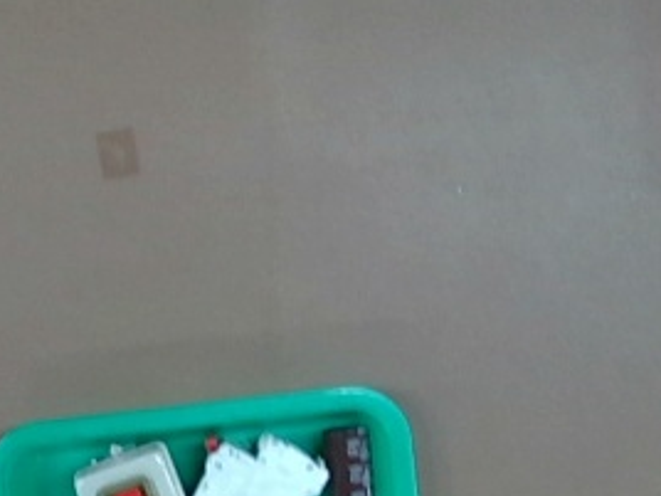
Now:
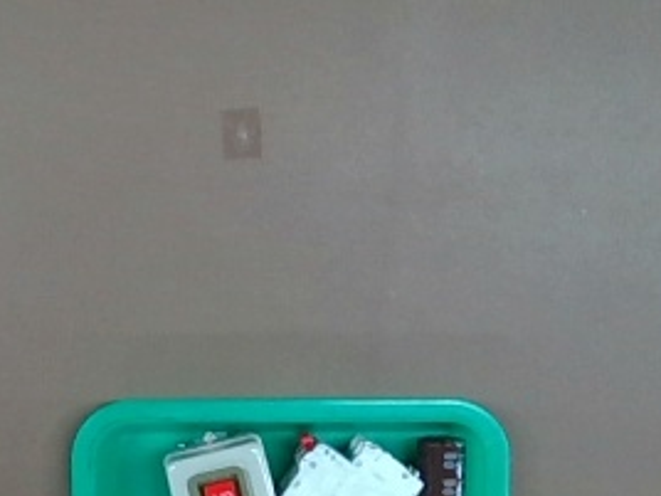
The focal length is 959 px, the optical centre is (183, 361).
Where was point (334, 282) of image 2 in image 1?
[224, 286]
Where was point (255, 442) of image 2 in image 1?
[159, 450]
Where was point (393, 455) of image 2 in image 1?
[298, 448]
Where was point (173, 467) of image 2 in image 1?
[81, 483]
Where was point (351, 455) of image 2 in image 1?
[256, 452]
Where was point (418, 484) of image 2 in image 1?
[323, 474]
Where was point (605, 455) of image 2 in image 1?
[510, 426]
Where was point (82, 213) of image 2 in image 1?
out of view
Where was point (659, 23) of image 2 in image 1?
[509, 1]
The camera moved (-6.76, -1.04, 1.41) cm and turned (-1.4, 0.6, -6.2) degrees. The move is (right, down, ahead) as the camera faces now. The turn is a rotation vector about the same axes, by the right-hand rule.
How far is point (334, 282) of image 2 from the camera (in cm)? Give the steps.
Same point in image 1: (224, 286)
Lens distortion: small
Corrected for the turn = (224, 286) rotated by (1.4, -0.6, 6.2) degrees = (223, 267)
Disparity in x = 223 - 334 = -111 px
Pixels from centre = 223 - 183 = 40 px
Depth = (focal length * move right - pixels from centre * move ahead) / disparity = (959 * (-6.76) - 40 * 1.41) / (-111) = (-6482.84 - 56.4) / (-111) = -6539.24 / (-111) = 58.9 cm
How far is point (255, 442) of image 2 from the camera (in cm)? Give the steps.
Same point in image 1: (159, 450)
Lens distortion: small
Corrected for the turn = (159, 450) rotated by (1.4, -0.6, 6.2) degrees = (141, 423)
Disparity in x = 141 - 255 = -114 px
Pixels from centre = 141 - 183 = -42 px
Depth = (focal length * move right - pixels from centre * move ahead) / disparity = (959 * (-6.76) - (-42) * 1.41) / (-114) = (-6482.84 - (-59.22)) / (-114) = -6423.62 / (-114) = 56.3 cm
